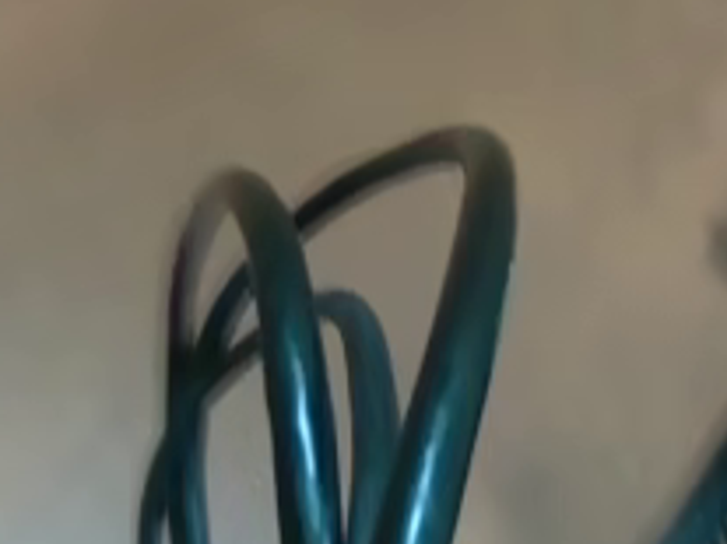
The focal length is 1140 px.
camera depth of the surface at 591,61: 28 in
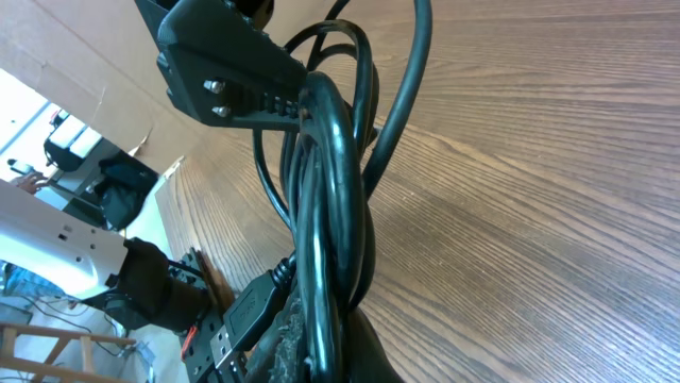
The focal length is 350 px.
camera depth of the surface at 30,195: 13 in
